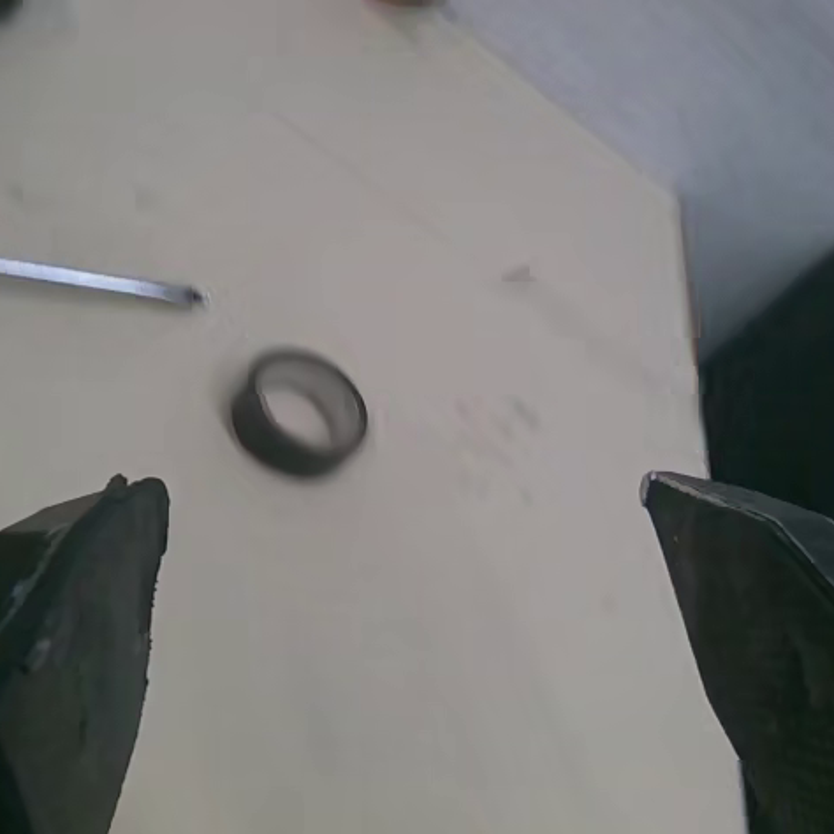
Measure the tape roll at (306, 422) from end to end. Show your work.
Real size ≈ 4.7 cm
Opposite edges: (251, 368), (344, 460)
Size in the image = sqrt((344 - 251)^2 + (460 - 368)^2) = 131 px
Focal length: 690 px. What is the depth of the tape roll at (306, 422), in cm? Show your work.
Depth = focal length * real size / size in the image = 690 * 4.7 / 131 = 24.8 cm
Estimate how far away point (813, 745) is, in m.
0.064
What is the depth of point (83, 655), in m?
0.067
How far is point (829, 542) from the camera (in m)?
0.068
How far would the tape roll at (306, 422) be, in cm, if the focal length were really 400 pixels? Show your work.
Depth = focal length * real size / size in the image = 400 * 4.7 / 131 = 14.4 cm
